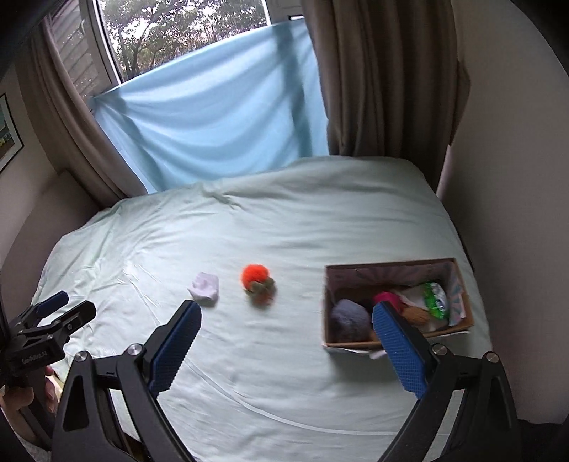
[request] What depth does the camera see the surface at (404, 293) at?
[reply] Roughly 45.4 cm.
[request] Need depth of the surface at (390, 69) from the camera.
[reply] Roughly 52.2 cm.
[request] By how much does the camera's distance to the surface at (166, 162) exceed its distance to the surface at (287, 168)?
[reply] Roughly 29.0 cm.
[request] Find the distance between the surface at (251, 108) and the camera.
[reply] Roughly 85.9 cm.
[request] What's the distance to the surface at (292, 323) from the camera position?
[reply] Roughly 49.5 cm.
[request] What's the depth to the surface at (262, 150)?
[reply] Roughly 103.8 cm.
[request] Now find how far the surface at (287, 168) is from the surface at (251, 108).
[reply] Roughly 38.0 cm.
